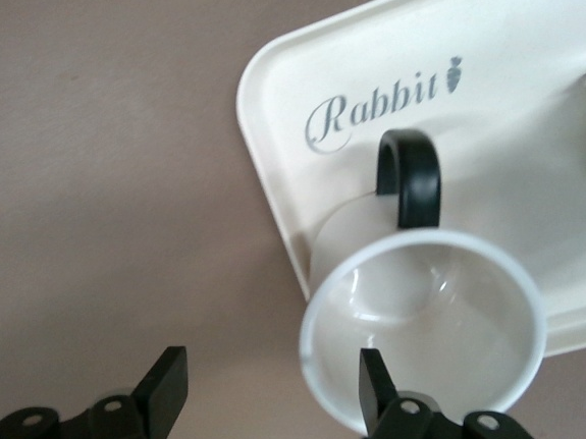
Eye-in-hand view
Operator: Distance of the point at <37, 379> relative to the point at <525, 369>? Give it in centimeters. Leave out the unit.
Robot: 30.5
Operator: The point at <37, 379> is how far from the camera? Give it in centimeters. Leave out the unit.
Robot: 27.7
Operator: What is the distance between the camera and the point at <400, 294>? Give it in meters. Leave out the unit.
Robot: 0.236
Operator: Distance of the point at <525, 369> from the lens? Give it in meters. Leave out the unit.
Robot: 0.151
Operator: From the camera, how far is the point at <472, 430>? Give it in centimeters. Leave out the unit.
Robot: 9.9
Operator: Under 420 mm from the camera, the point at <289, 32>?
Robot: yes
